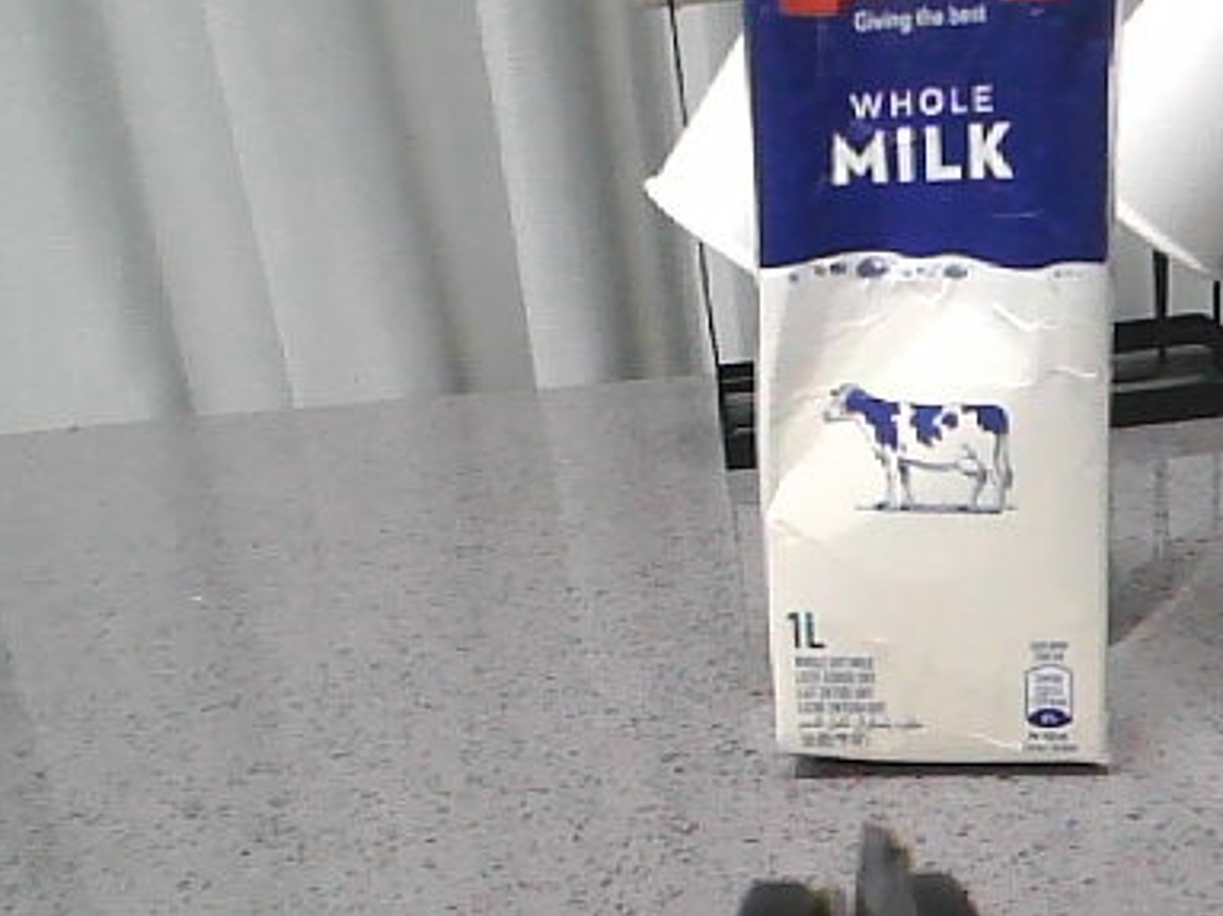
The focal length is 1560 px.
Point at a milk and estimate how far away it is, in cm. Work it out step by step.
Location: (927, 65)
Opposite edges: (761, 343), (1106, 343)
Size in the image = 1106 − 761 = 345 px
Actual size ≈ 6.9 cm
Distance = focal length × actual size ÷ size in the image = 1560 × 6.9 ÷ 345 = 31.2 cm
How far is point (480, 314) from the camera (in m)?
0.770
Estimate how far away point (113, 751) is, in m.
0.399
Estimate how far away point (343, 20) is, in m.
0.705
